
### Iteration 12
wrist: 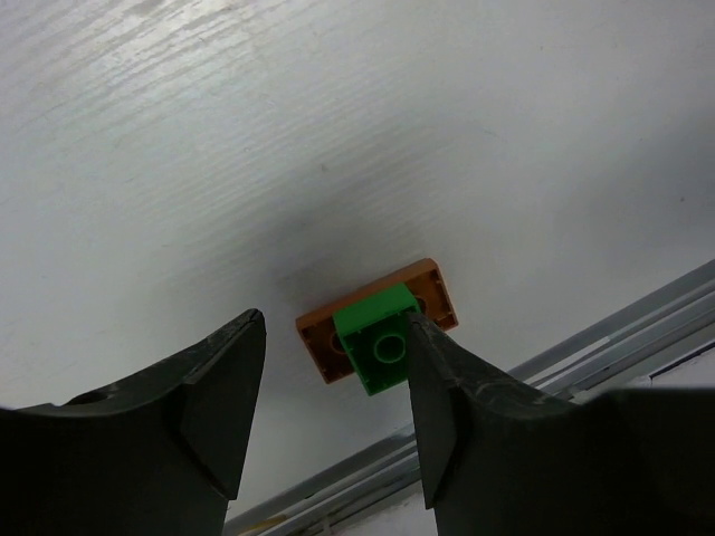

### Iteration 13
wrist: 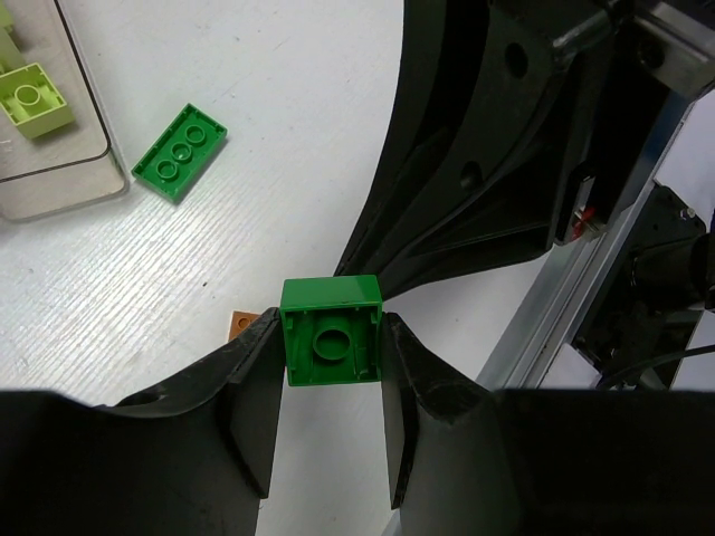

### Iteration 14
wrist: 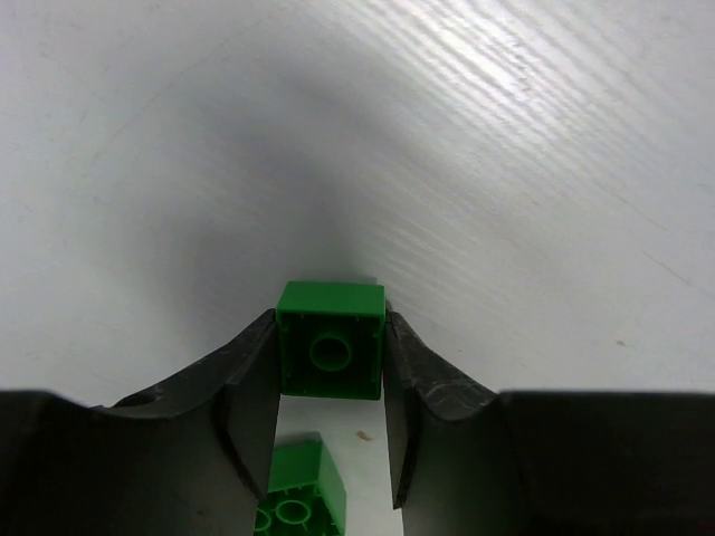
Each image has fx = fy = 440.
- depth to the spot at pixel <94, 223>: 141 mm.
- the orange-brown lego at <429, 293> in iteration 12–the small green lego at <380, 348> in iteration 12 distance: 35 mm.
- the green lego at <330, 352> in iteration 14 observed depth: 134 mm.
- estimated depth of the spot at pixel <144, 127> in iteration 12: 156 mm.
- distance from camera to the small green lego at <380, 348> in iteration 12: 173 mm.
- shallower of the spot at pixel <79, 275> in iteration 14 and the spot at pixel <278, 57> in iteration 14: The spot at pixel <278, 57> in iteration 14.
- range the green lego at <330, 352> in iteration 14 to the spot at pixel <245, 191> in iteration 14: 56 mm.
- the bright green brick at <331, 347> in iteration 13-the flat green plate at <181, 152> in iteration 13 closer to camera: The bright green brick.
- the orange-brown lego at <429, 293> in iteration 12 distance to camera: 189 mm.
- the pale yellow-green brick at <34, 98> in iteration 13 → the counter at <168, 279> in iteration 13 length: 136 mm.
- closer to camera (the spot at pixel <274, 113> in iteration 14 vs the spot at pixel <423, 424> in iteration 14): The spot at pixel <423, 424> in iteration 14.
